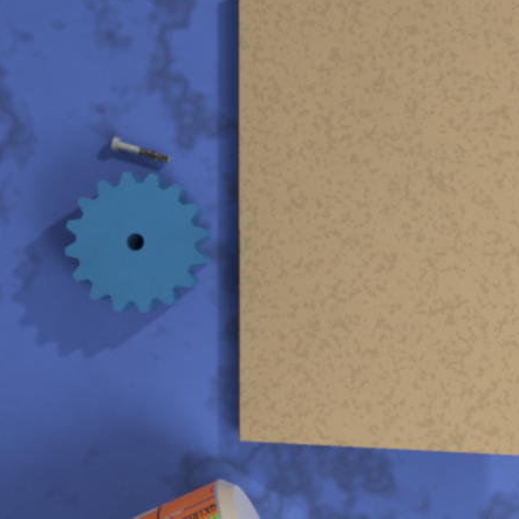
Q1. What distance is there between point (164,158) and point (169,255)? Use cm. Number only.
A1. 4.0

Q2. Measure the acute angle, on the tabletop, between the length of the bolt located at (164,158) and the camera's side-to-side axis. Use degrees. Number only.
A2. 17

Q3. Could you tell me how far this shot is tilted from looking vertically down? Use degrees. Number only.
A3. 4

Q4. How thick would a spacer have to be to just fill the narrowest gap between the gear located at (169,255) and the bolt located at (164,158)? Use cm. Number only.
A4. 0.6

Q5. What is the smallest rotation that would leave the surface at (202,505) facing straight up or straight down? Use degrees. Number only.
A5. 64

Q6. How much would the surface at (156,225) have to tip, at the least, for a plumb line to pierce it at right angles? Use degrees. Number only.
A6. 0

